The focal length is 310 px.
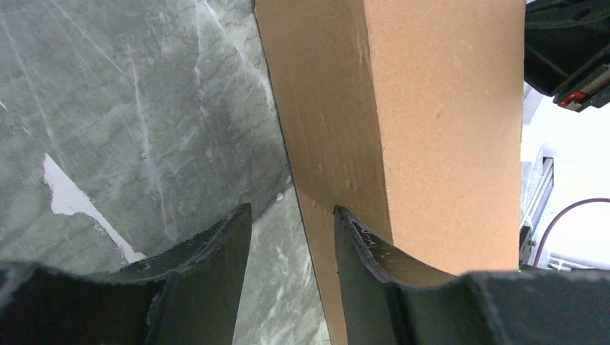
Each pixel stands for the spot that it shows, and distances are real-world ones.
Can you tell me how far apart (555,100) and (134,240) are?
0.964 feet

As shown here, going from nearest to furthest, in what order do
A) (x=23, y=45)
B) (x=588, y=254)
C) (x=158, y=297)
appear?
(x=158, y=297), (x=23, y=45), (x=588, y=254)

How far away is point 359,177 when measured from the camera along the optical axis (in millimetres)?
135

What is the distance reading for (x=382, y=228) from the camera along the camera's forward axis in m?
0.137

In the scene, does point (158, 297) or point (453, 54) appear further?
point (453, 54)

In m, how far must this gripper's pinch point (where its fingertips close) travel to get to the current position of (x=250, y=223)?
0.021

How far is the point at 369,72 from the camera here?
112mm

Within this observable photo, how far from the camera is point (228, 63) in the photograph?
0.138 meters

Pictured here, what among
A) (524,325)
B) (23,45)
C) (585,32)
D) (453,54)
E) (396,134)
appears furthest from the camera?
(585,32)

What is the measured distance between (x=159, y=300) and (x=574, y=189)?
0.825 metres

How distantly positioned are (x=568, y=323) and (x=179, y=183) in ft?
0.417

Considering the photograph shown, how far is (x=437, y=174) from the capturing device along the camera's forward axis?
155 mm

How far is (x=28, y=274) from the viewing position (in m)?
0.034

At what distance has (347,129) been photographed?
12.9cm

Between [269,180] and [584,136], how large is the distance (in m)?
0.672

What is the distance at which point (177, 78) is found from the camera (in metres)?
0.124

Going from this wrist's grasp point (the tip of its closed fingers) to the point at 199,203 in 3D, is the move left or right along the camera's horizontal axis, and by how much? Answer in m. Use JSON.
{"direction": "left", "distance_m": 0.040}

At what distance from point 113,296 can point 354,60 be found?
4.04 inches

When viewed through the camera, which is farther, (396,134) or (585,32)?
(585,32)

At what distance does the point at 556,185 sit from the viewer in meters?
0.656

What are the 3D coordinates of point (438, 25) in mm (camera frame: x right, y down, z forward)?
(60, -67, 138)

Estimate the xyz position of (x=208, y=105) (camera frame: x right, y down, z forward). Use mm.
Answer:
(-41, -30, 134)

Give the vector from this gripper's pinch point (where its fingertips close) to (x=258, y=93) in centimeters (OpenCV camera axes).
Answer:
(-1.6, -5.7, 0.0)

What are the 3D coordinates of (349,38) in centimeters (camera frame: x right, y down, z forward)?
(1.7, -4.9, 11.2)

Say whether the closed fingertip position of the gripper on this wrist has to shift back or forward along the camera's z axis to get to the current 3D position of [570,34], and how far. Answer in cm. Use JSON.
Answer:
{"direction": "forward", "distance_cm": 5.3}

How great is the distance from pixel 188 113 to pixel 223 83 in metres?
0.021

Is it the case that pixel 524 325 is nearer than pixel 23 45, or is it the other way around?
pixel 524 325
